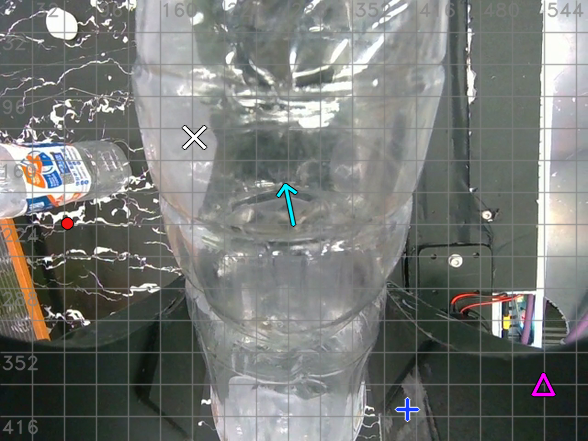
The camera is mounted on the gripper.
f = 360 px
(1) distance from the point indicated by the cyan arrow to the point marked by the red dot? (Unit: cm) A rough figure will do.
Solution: about 53 centimetres
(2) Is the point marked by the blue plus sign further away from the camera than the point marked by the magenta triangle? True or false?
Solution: true
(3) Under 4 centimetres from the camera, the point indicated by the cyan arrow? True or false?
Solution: false
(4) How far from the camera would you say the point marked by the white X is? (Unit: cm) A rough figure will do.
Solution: about 7 centimetres
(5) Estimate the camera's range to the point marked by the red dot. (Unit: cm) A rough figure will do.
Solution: about 50 centimetres
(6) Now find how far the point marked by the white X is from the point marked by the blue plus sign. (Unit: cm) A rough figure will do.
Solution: about 8 centimetres
